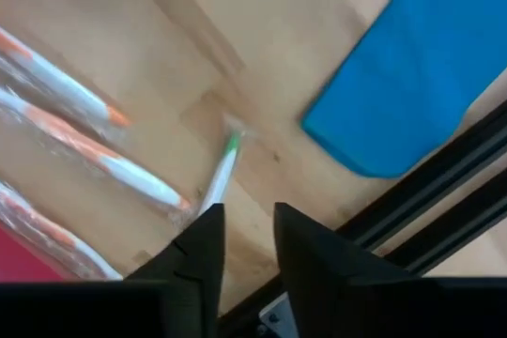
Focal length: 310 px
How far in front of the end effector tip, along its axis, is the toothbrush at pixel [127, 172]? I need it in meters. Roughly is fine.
About 0.09 m
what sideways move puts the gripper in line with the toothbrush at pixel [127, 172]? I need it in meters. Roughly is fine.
0.08 m to the left
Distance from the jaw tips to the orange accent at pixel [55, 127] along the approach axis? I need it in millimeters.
About 88 mm
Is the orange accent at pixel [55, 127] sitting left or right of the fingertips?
Left
